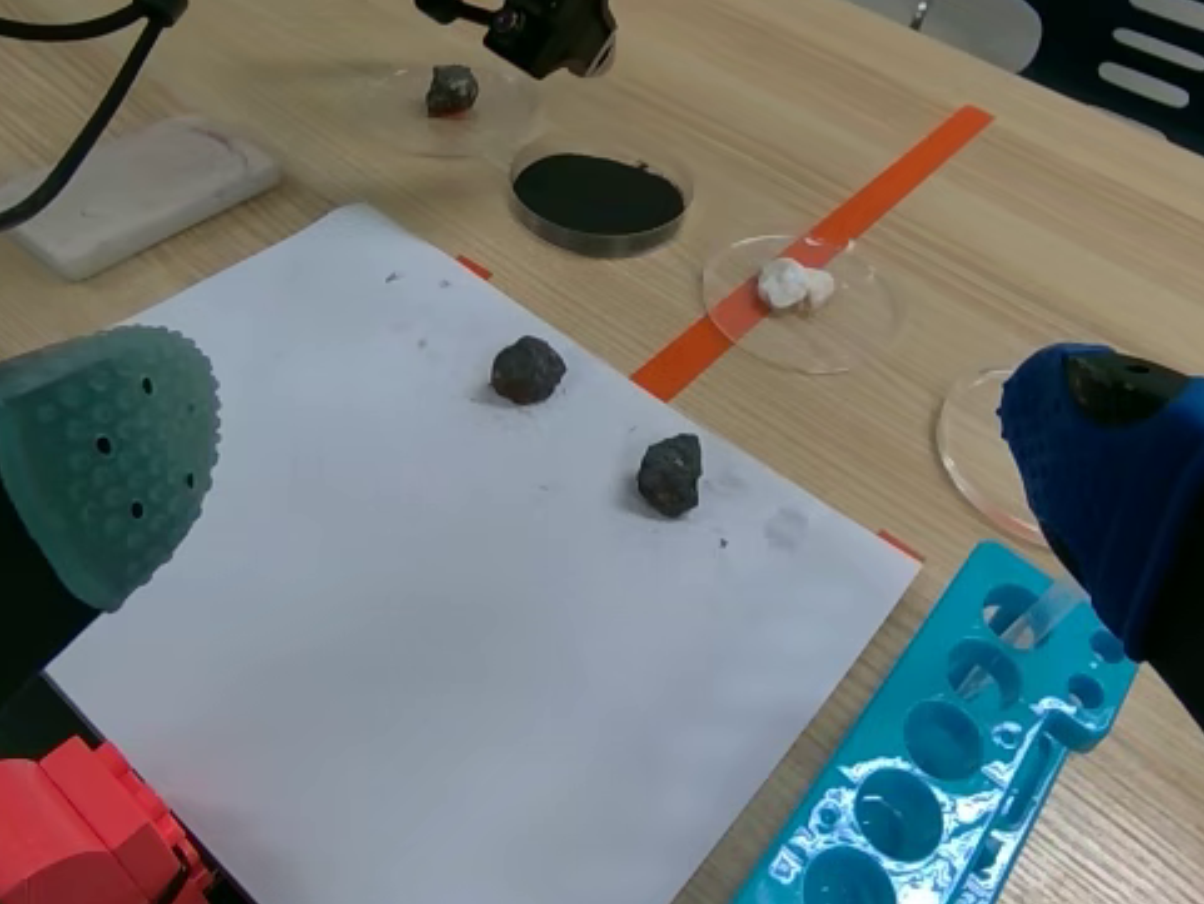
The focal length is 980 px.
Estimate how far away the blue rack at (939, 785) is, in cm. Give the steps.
True span: about 4.9 cm
Opposite edges: (841, 741), (1015, 861)
Apparent span = sqrt((1015 - 841)^2 + (861 - 741)^2) = 211 px
Distance = focal length * true span / apparent span = 980 * 4.9 / 211 = 22.8 cm
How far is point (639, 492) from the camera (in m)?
0.351
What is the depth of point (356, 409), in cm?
36.7
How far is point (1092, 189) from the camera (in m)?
0.539
